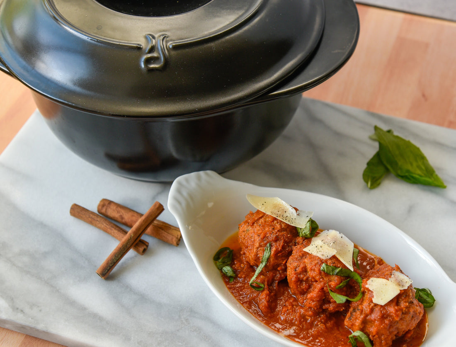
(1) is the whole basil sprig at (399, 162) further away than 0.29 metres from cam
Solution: Yes.
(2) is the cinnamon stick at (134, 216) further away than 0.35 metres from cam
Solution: Yes.
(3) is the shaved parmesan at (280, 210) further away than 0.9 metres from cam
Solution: No.
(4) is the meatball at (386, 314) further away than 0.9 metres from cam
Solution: No.
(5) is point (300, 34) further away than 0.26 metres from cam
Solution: Yes.
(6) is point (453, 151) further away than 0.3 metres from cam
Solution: Yes.
